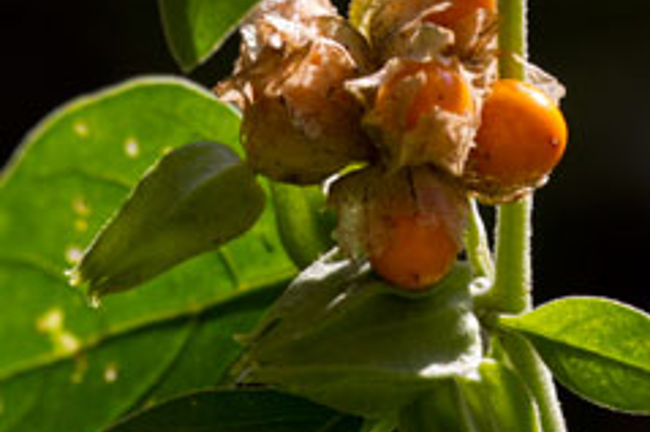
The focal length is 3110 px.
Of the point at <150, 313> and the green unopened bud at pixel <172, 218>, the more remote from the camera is the point at <150, 313>.
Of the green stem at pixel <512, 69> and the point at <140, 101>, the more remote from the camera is the point at <140, 101>.
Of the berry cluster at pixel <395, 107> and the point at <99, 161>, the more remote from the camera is the point at <99, 161>.
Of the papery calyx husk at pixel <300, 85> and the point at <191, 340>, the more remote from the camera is the point at <191, 340>.
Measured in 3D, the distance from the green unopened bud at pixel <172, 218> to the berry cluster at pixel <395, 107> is 0.02 m.
